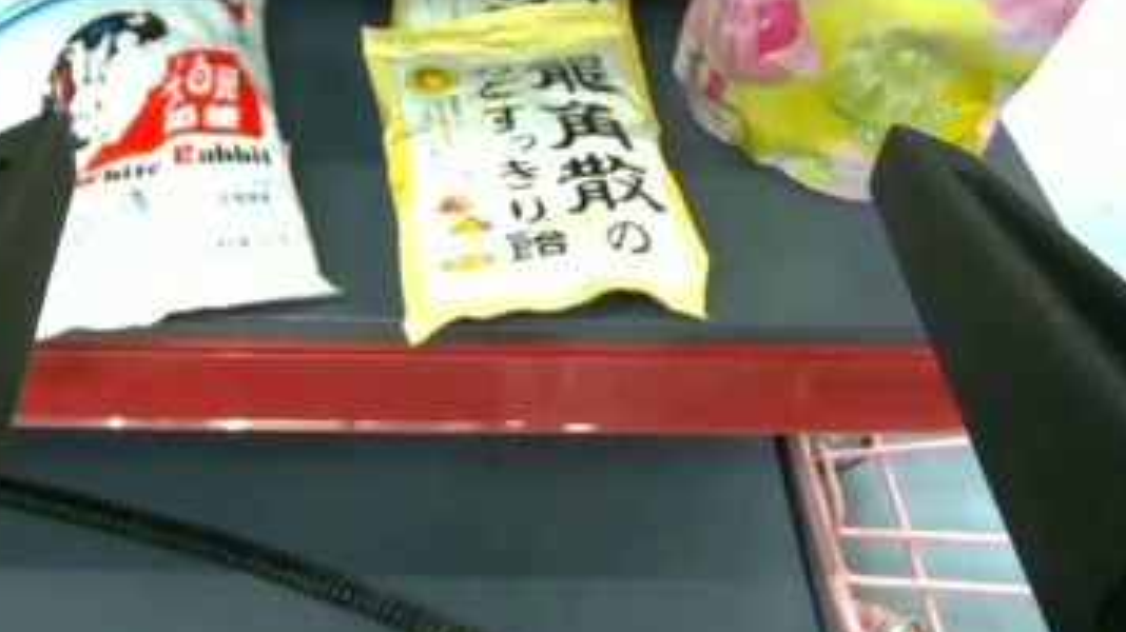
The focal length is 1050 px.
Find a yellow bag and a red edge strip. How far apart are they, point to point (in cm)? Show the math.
Yellow bag: at (536, 194), depth ≈ 38.8 cm
Red edge strip: at (675, 390), depth ≈ 37.3 cm
Offset across the image ≈ 8.5 cm
Depth offset = 38.8 - 37.3 = 1.5 cm
Straight-line distance = √(offset across the image² + depth offset²) = √(8.5² + 1.5²) = 8.6 cm
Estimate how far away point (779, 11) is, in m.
0.393
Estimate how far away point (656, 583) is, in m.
0.625
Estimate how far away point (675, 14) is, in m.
0.497
